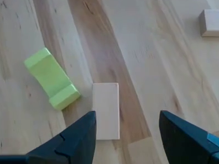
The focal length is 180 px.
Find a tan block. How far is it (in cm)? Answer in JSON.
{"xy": [105, 117], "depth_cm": 19.4}
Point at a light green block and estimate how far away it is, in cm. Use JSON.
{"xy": [52, 78], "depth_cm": 20.0}
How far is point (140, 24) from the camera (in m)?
0.228
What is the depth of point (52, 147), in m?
0.064
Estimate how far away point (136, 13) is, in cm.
23.1
